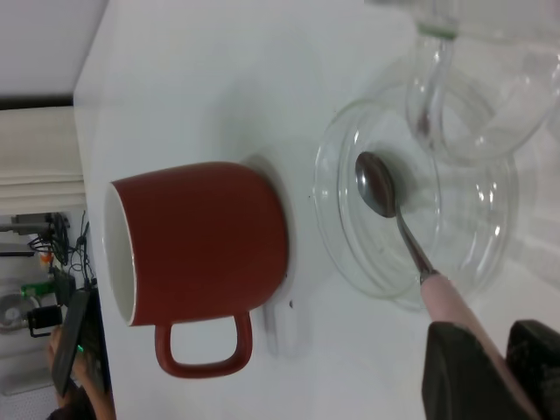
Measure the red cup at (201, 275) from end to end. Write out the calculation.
Real size ≈ 12.3 cm
Edge pixels: (183, 166), (218, 376)
Size in pixels = √((218 - 183)² + (376 - 166)²) = 213 px
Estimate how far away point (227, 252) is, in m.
0.278
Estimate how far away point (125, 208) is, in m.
0.261
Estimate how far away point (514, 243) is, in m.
0.175
